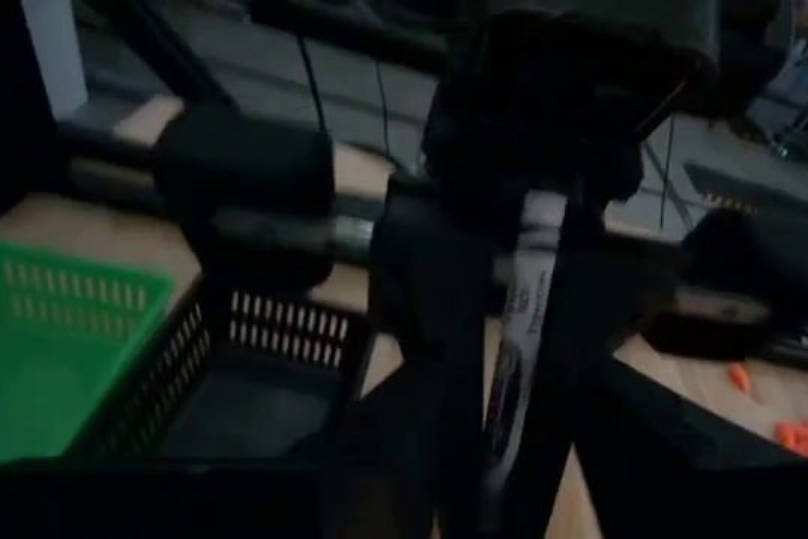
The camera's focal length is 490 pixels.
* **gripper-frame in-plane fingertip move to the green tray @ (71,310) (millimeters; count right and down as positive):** (-244, 66)
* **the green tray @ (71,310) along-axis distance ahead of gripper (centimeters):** 16.5
